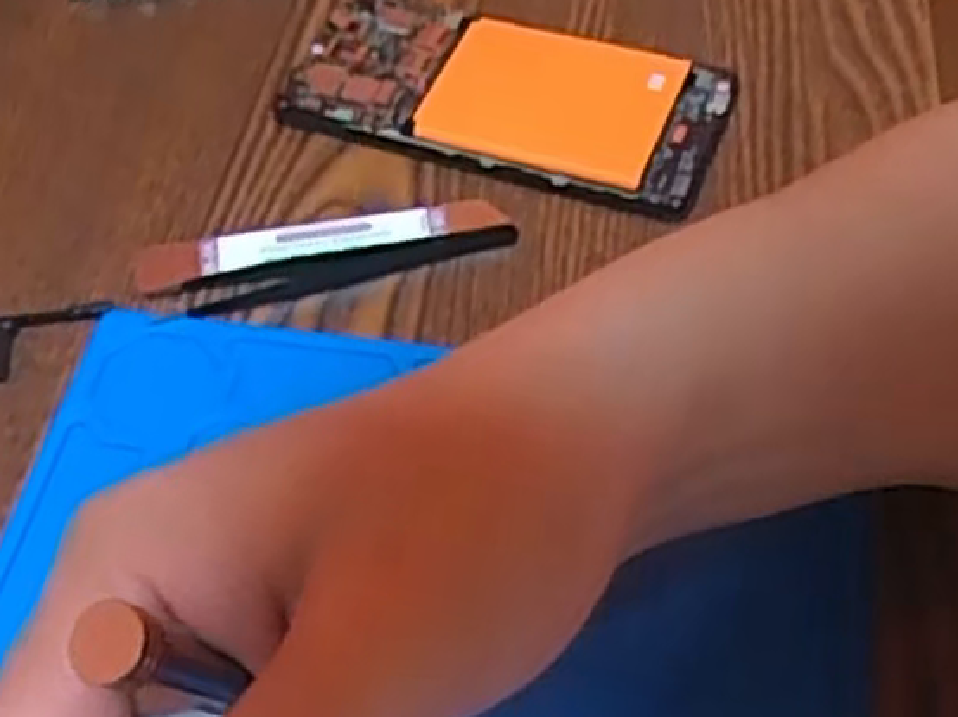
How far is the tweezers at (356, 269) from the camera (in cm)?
41.1
